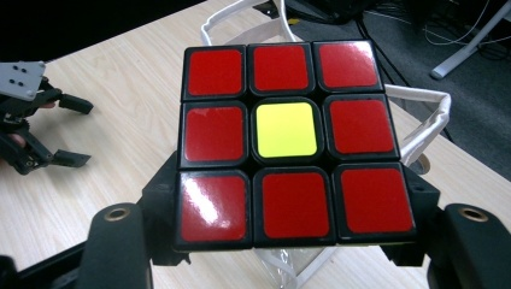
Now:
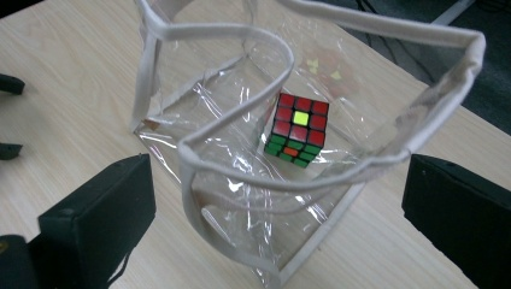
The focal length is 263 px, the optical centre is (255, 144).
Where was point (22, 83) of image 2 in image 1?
[91, 105]
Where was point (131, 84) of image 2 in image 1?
[177, 112]
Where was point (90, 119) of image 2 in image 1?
[143, 138]
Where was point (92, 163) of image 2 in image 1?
[143, 174]
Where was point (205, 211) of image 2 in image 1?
hidden
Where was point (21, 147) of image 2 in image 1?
[89, 158]
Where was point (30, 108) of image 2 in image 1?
[95, 126]
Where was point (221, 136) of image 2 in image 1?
hidden
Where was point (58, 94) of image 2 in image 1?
[117, 116]
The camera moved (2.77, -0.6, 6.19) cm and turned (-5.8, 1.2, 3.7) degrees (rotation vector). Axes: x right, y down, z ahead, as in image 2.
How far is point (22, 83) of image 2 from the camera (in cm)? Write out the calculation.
Same point in image 1: (91, 105)
Lens distortion: small
Without the rotation = (91, 105) rotated by (5.8, -1.2, -3.7) degrees = (77, 88)
Shift in x = 77 − 22 = 55 px
Pixels from centre = 77 − 255 = -178 px
Depth = (focal length × move right − pixels from centre × move ahead) ÷ shift = (263 × 2.77 − (-178) × 6.19) ÷ 55 = (728.51 − (-1101.82)) ÷ 55 = 1830.33 ÷ 55 = 33.3 cm
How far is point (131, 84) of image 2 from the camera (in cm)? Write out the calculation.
Same point in image 1: (177, 112)
Lens distortion: small
Without the rotation = (177, 112) rotated by (5.8, -1.2, -3.7) degrees = (167, 90)
Shift in x = 167 − 131 = 36 px
Pixels from centre = 167 − 255 = -88 px
Depth = (focal length × move right − pixels from centre × move ahead) ÷ shift = (263 × 2.77 − (-88) × 6.19) ÷ 36 = (728.51 − (-544.72)) ÷ 36 = 1273.23 ÷ 36 = 35.4 cm
